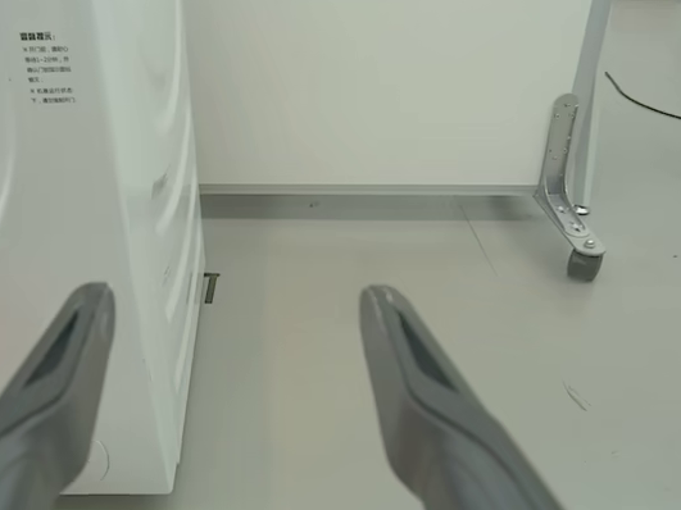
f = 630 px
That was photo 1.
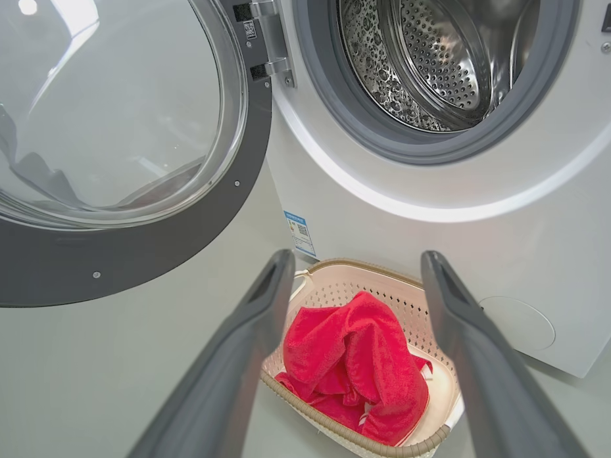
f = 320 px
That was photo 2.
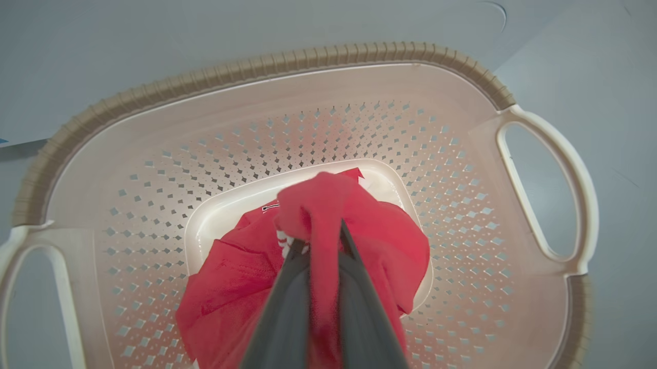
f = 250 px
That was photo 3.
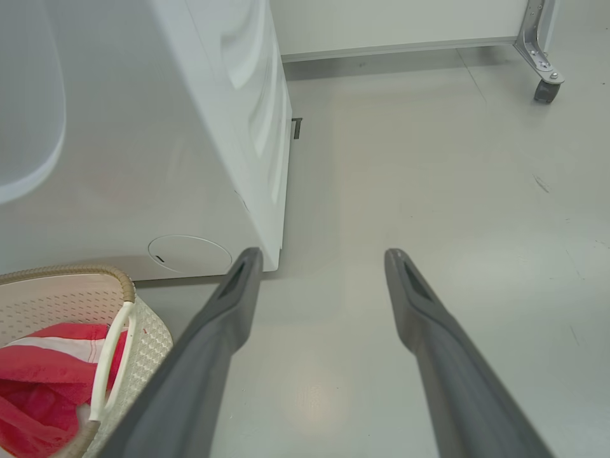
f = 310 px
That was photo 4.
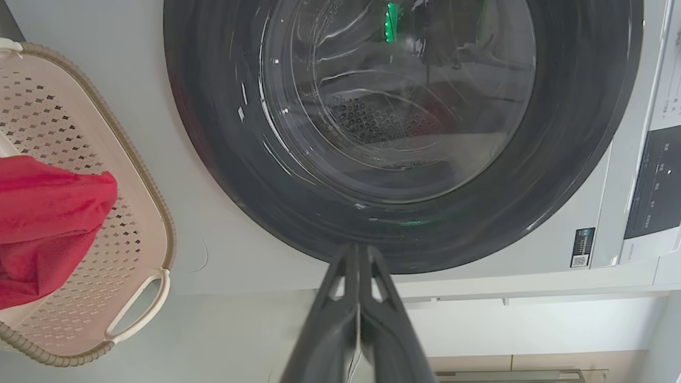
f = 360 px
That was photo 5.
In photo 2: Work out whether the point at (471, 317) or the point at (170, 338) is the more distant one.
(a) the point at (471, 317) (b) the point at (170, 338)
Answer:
(b) the point at (170, 338)
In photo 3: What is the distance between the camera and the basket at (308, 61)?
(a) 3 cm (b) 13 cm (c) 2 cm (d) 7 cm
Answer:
(b) 13 cm
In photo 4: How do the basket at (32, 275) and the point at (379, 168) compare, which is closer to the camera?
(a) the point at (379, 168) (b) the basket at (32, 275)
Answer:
(b) the basket at (32, 275)
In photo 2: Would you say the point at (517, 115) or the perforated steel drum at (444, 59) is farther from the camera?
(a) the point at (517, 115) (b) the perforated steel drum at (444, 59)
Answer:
(b) the perforated steel drum at (444, 59)
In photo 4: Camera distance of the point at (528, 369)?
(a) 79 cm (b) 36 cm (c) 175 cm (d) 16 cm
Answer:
(b) 36 cm
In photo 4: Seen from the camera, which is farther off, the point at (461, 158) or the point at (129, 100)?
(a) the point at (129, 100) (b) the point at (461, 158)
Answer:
(b) the point at (461, 158)
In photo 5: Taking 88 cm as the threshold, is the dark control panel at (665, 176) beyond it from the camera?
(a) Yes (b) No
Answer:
(b) No
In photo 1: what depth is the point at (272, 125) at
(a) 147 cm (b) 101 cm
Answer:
(b) 101 cm
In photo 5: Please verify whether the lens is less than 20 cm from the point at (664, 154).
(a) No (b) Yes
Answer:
(a) No
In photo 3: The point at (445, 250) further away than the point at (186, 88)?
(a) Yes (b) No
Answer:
(a) Yes
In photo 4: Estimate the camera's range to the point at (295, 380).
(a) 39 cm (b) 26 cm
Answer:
(a) 39 cm
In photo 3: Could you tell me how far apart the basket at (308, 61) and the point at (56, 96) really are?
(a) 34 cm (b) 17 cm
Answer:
(b) 17 cm
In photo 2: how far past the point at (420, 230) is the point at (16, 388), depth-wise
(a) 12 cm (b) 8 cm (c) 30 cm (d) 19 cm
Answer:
(d) 19 cm
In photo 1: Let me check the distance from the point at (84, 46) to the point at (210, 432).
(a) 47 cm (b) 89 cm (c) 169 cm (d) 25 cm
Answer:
(a) 47 cm
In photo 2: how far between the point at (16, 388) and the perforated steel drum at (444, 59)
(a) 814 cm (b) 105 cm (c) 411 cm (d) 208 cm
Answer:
(b) 105 cm
